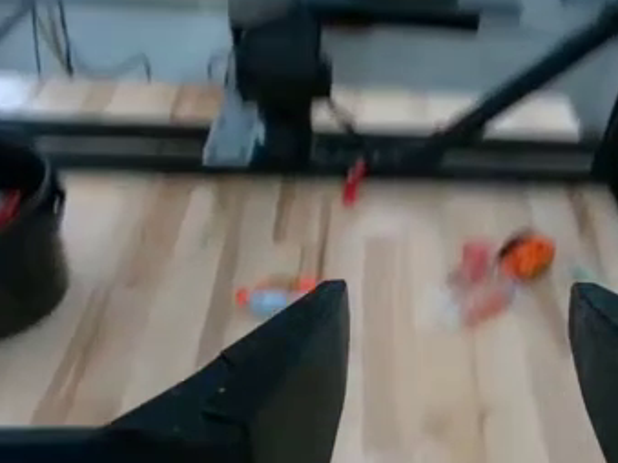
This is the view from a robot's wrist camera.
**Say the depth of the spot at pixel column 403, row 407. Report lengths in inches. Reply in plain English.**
I'd estimate 17.6 in.

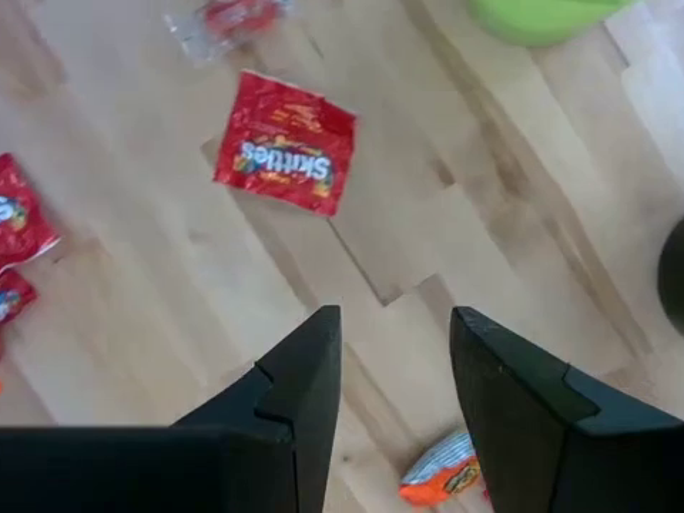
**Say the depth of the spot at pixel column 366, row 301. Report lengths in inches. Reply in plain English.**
I'd estimate 12.3 in.

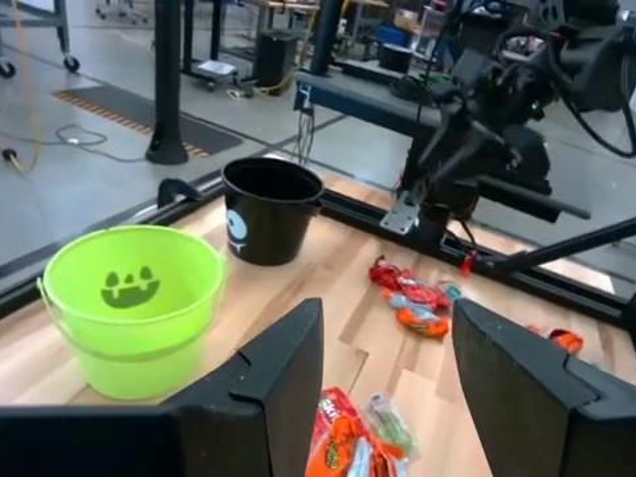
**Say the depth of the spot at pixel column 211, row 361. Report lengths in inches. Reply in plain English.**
I'd estimate 18.6 in.

